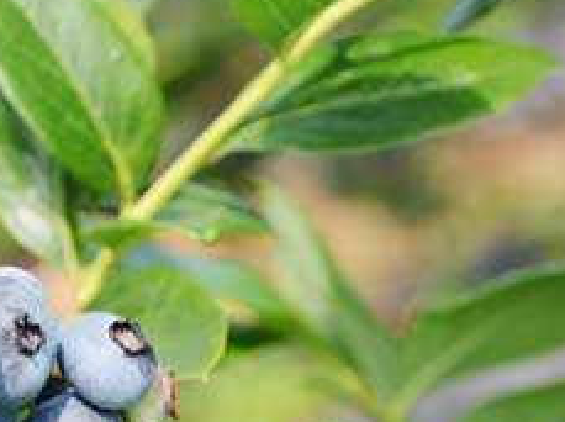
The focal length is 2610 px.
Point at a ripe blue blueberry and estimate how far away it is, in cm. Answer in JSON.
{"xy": [13, 334], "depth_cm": 31.5}
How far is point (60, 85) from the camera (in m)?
0.381
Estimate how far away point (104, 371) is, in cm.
32.1
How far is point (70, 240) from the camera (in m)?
0.396
